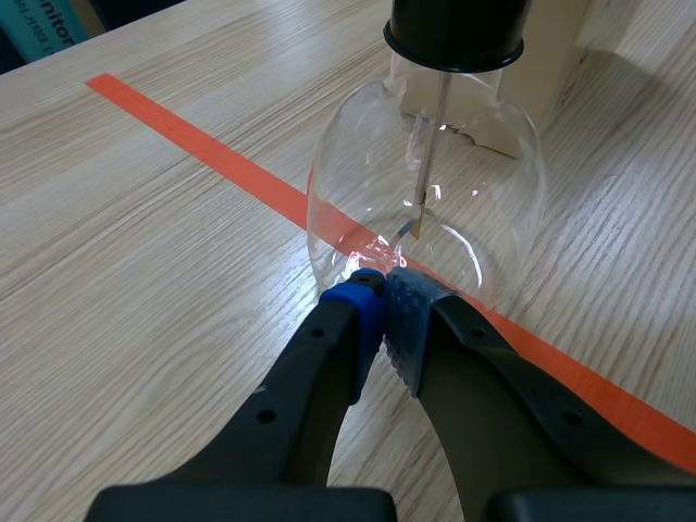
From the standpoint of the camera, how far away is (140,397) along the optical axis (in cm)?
17.8

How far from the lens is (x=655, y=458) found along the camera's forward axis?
6.7 centimetres

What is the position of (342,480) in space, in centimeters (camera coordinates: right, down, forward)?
(-0.4, 7.8, 15.9)

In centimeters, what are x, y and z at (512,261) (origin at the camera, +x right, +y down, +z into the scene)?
(8.2, -0.4, 21.9)

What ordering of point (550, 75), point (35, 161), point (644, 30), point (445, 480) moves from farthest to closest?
point (644, 30), point (35, 161), point (550, 75), point (445, 480)

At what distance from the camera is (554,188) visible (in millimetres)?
250

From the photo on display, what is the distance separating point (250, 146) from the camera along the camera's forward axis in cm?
27.5

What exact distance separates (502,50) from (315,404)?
102 millimetres

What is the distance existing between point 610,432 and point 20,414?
21.1cm

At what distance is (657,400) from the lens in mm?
175

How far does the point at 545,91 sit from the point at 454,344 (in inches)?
7.55

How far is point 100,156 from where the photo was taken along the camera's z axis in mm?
271

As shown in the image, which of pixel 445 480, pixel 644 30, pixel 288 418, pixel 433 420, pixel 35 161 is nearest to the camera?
pixel 288 418

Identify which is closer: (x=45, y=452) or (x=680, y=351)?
(x=45, y=452)

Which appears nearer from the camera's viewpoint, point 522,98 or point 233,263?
point 233,263

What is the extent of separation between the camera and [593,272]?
0.214m

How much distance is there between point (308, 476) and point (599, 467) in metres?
0.049

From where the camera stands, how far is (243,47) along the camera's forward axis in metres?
0.352

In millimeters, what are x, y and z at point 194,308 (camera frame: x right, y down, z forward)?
(-75, 18, 204)

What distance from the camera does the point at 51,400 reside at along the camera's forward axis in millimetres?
178

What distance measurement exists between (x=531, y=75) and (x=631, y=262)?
113 mm

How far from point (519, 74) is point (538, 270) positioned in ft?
0.360

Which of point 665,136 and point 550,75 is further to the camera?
point 665,136
